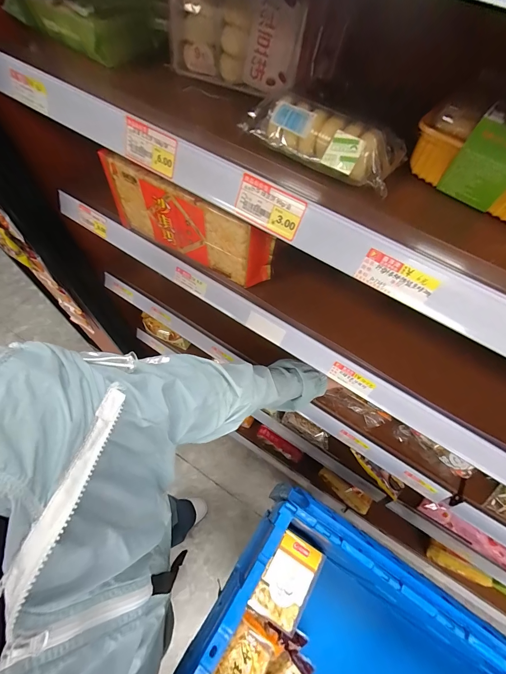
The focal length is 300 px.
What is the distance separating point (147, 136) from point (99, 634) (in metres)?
0.451

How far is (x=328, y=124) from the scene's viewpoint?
0.265m

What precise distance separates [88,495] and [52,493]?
43 mm

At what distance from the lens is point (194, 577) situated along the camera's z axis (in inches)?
43.81

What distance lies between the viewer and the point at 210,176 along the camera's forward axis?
30.2 cm

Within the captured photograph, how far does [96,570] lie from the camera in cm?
22.0

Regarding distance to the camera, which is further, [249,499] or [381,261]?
[249,499]

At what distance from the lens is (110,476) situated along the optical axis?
0.250 meters

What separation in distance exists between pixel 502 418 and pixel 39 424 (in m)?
0.584

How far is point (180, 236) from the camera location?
17.78 inches

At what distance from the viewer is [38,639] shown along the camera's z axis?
178mm

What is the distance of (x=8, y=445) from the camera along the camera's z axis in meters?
0.165

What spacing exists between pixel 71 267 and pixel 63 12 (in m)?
0.538

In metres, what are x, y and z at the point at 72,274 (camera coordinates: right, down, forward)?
(-0.479, -0.167, 0.785)

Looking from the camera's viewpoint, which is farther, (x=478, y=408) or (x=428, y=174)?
(x=478, y=408)

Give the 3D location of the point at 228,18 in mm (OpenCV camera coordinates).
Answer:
(-25, -336, 312)

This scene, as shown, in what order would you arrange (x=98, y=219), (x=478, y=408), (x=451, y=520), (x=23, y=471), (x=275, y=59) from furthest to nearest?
(x=451, y=520), (x=98, y=219), (x=478, y=408), (x=275, y=59), (x=23, y=471)

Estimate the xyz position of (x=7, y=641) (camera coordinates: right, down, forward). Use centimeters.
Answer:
(-13.6, 16.8, 16.3)

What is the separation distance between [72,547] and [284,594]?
0.486 meters

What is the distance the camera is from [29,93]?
1.176 ft

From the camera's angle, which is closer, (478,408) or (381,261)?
(381,261)

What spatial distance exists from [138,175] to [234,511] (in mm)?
1239

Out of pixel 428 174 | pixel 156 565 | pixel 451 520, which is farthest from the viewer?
pixel 451 520
